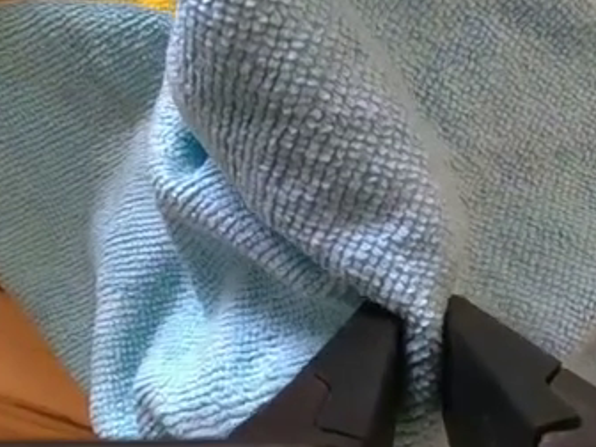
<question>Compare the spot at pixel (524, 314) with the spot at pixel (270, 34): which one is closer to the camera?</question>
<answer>The spot at pixel (270, 34).</answer>
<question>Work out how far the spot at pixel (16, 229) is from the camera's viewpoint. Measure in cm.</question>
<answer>Approximately 19.2 centimetres.</answer>
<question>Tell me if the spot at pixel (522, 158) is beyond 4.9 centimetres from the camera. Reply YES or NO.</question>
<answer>YES.</answer>
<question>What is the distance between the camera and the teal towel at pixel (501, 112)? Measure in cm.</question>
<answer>Approximately 11.9 centimetres.</answer>
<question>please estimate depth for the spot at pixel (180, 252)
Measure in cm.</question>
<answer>Approximately 13.9 centimetres.</answer>
